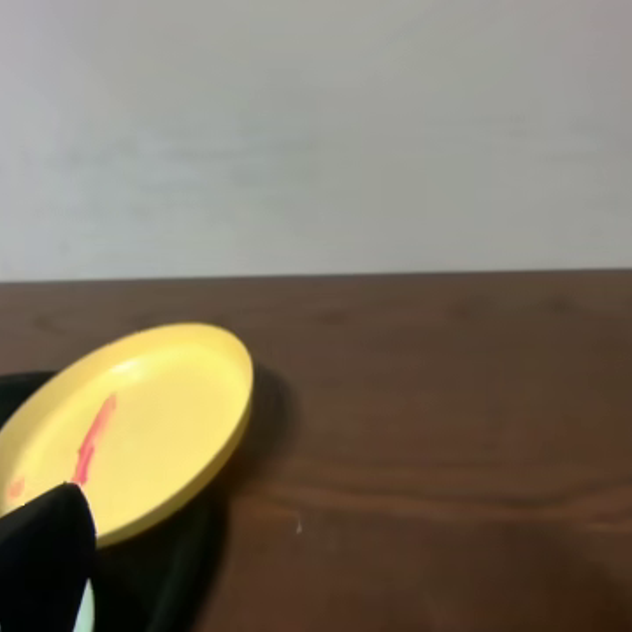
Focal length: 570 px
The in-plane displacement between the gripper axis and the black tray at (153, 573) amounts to 0.108 meters left and 0.176 meters down.
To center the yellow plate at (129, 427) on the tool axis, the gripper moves 0.156 meters left and 0.159 meters down.
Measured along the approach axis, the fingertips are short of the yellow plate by 0.245 meters.
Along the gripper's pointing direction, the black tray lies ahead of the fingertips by 0.142 meters.
